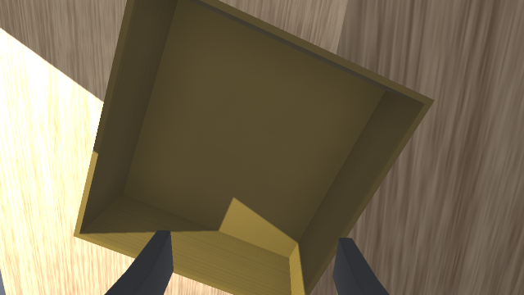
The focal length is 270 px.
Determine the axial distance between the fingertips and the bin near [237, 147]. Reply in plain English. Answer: 16.7 cm along the approach axis.
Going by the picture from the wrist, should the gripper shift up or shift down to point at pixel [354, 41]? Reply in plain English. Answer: Up, in the camera frame.
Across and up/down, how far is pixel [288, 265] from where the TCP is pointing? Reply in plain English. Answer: Jog 3.0 cm right and 14.5 cm down.
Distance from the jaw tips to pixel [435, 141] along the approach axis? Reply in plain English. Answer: 16.3 cm in the pointing direction.
